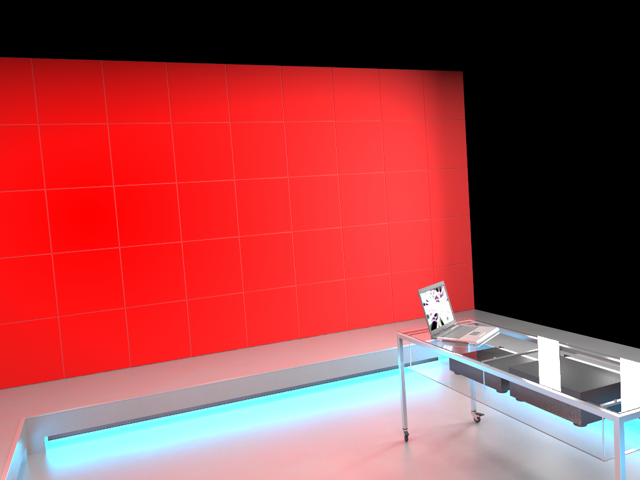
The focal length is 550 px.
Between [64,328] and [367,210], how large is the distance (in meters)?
2.85

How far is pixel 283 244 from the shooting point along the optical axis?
5.06 metres

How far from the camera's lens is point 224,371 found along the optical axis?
4295 mm

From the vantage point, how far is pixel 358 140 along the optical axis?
5308 millimetres

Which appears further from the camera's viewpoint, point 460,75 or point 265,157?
point 460,75

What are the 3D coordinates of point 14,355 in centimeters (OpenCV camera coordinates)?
(-235, 88, 425)

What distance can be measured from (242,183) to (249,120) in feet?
1.84

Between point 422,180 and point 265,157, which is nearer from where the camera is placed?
point 265,157

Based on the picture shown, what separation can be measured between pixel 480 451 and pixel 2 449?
8.92 ft

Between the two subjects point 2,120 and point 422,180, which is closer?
point 2,120

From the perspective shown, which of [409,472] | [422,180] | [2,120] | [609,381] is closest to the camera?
[609,381]

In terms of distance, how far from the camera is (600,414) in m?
2.05

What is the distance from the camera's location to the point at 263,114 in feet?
16.2

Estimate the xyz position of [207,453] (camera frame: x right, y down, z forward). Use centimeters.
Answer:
(-70, 133, 345)

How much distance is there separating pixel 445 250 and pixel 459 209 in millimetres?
462

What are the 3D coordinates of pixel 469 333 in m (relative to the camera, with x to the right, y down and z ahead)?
(0.85, 0.53, 3.14)

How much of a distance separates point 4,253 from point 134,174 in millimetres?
1131

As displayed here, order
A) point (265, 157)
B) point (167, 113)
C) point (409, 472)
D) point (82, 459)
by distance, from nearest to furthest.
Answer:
point (409, 472) → point (82, 459) → point (167, 113) → point (265, 157)

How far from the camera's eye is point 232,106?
4.83m

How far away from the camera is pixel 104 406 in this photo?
3.77 m

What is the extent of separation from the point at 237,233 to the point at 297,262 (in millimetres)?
631

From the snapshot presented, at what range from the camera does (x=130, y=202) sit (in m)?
4.54

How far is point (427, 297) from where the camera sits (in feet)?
10.5
